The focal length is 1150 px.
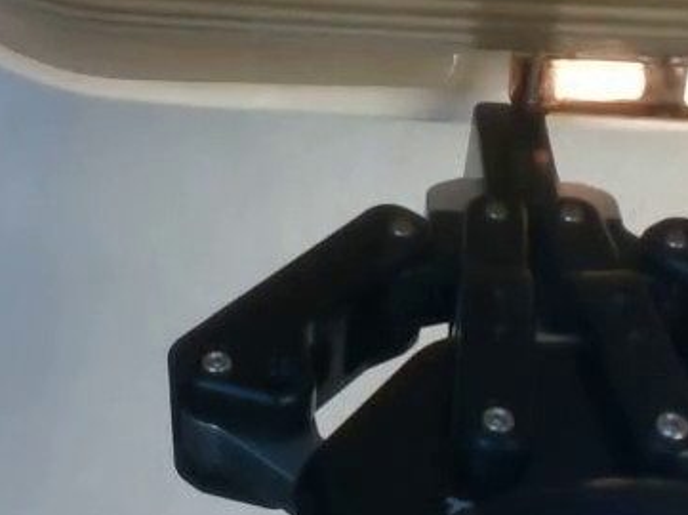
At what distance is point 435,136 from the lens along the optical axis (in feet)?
1.47

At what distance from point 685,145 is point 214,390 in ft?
1.10

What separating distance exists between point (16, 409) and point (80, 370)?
34 millimetres

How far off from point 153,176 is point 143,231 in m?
0.02

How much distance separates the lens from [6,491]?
50.6cm

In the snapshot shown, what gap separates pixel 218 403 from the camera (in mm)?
155

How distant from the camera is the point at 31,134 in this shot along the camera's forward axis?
44.5 cm

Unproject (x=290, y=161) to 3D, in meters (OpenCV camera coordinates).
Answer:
(-0.021, -0.037, 0.450)

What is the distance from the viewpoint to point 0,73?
17.19 inches

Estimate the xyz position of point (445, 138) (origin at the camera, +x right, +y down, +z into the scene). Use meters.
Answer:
(0.039, -0.045, 0.447)

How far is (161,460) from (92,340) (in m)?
0.06

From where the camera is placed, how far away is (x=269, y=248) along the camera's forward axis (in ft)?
1.52

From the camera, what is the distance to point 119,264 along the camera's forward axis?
1.528 ft

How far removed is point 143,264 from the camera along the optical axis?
1.529ft

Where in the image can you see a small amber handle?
[616,84]
